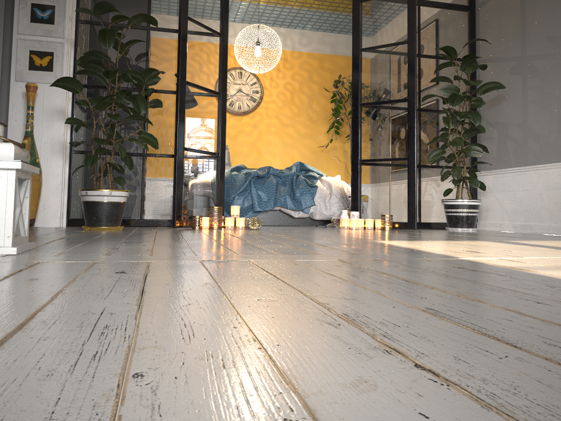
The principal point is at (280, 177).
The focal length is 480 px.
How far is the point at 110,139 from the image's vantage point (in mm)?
3637

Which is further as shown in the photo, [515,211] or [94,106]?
[515,211]

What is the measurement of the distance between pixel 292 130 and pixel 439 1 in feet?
9.74

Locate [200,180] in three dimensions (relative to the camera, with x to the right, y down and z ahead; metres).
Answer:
(-0.69, 0.02, 4.17)

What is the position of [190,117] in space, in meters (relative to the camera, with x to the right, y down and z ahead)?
(-0.76, -0.50, 4.08)

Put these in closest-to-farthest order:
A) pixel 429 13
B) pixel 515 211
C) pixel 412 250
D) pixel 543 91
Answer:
pixel 412 250
pixel 543 91
pixel 515 211
pixel 429 13

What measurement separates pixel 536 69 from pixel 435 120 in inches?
40.9

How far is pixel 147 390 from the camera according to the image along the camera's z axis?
44cm

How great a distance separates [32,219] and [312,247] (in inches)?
98.8

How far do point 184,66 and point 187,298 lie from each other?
336 cm

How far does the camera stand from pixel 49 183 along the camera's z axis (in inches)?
156

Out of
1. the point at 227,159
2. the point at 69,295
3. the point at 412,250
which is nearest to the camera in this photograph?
the point at 69,295

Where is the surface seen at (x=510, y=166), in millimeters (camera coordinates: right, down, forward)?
(2188, -104, 4603)

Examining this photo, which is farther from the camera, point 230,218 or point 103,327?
point 230,218

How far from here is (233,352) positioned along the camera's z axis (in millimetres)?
568

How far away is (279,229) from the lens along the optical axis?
4.21 metres

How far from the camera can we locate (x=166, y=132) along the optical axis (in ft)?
14.3

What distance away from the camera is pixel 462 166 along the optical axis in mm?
5054

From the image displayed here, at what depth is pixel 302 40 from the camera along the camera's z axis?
7547 mm

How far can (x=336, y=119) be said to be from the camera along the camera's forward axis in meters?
7.21

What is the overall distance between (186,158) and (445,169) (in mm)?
2679

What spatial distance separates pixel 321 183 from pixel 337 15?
289cm

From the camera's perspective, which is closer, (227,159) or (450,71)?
(450,71)
